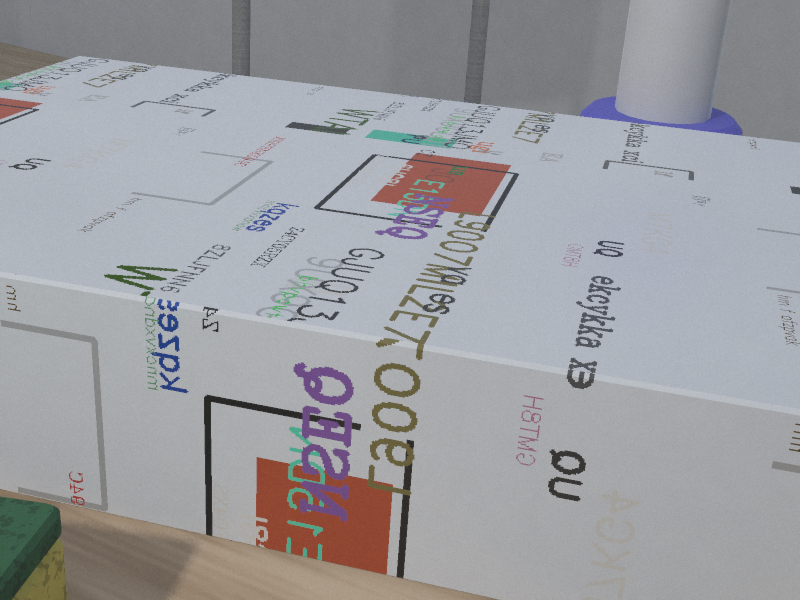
Prompt: Could you estimate how far the surface at (347, 84) is from the camera (cm)? Answer in JSON.
Response: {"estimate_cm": 335.1}

Prompt: From the camera, how far is the surface at (327, 128) (cm)? Answer in JSON.
Response: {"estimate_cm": 31.9}

Prompt: Given 200 cm, is the surface at (331, 79) nearer the camera than that? Answer in JSON.
Response: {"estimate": false}

Prompt: Which one is less deep in the scene, the surface at (557, 429) or the surface at (169, 175)? Answer in JSON.
Response: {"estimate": "surface at (557, 429)"}

Prompt: Compute the depth of the surface at (456, 473) in camera coordinates. [cm] Answer in JSON.
Response: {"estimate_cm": 19.4}

